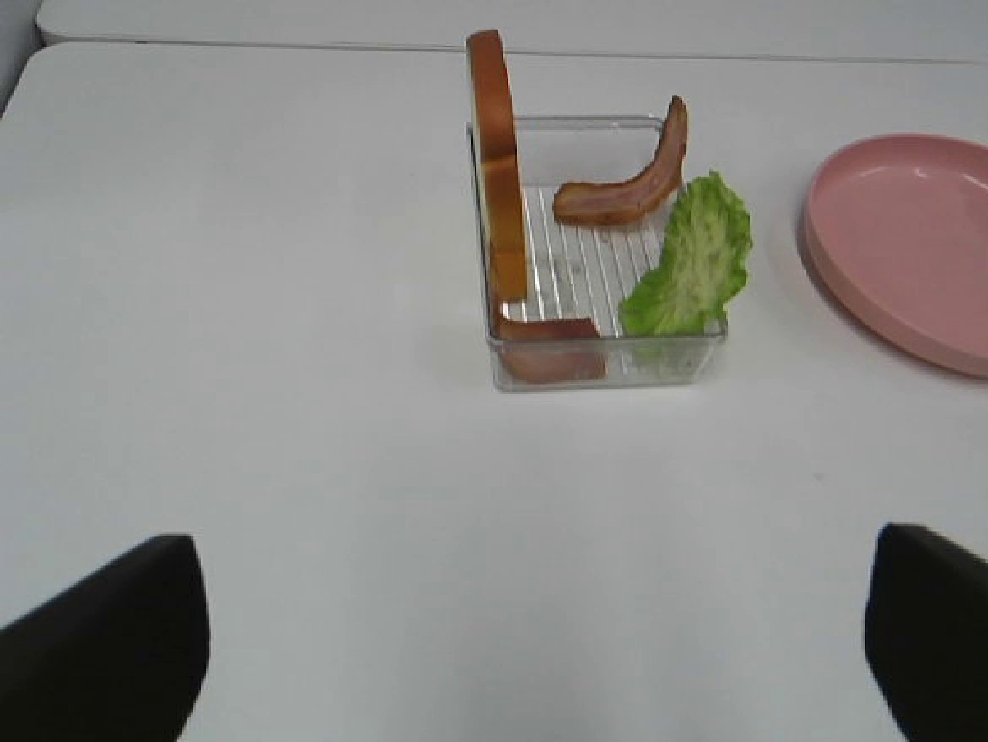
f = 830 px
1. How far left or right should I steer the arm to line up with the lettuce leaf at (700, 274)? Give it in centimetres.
Measured left/right from the fingertips, the lettuce leaf at (700, 274) sits 9.9 cm to the right.
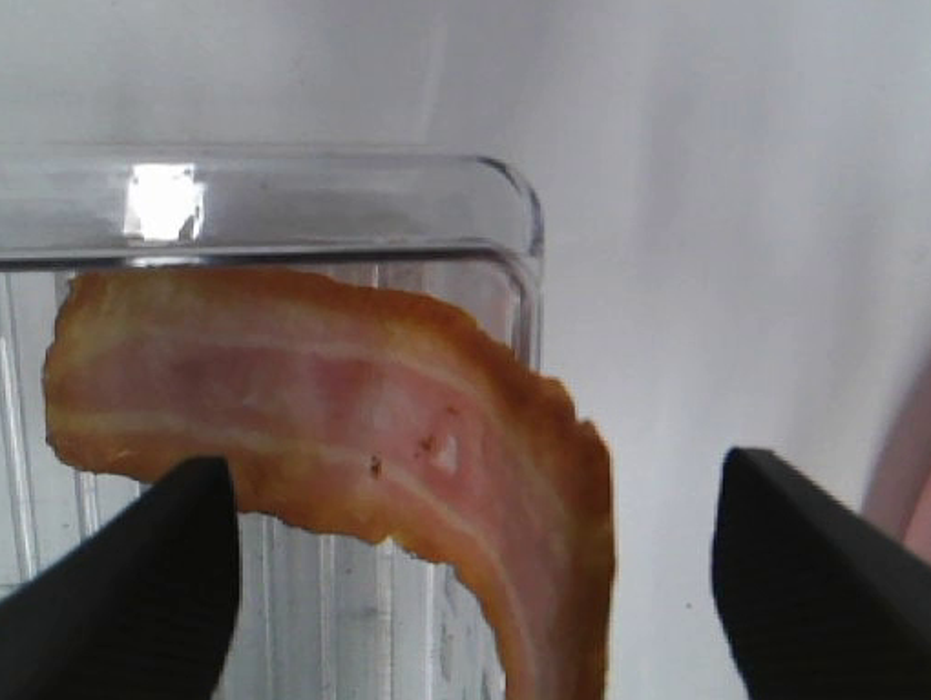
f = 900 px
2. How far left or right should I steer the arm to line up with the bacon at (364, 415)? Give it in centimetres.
Measured left/right from the fingertips, the bacon at (364, 415) sits 1.8 cm to the left.
